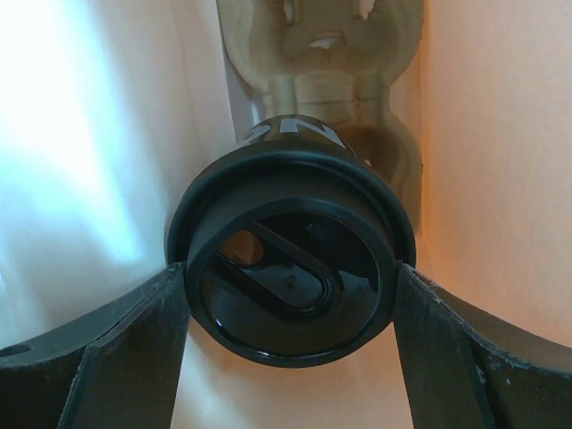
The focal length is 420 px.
**Question:** Could you tell me how far apart point (521, 338) and point (378, 230) really are?
**Answer:** 0.050 metres.

**Question:** So how far away from us is point (18, 363) in this picture?
**Answer:** 0.062 metres.

**Question:** Distance from point (161, 339) to point (18, 363)?
**Answer:** 0.046 metres.

**Question:** Please compute the straight-line distance between point (296, 351) and point (342, 291).
**Answer:** 0.027 metres.

**Question:** Depth estimate for point (345, 276), please.
**Answer:** 0.131 metres.

**Question:** What's the z-distance of point (296, 351) from the camera?
**Answer:** 0.141 metres.

**Question:** Is point (378, 230) set back farther from the camera than point (521, 338)?
**Answer:** Yes.

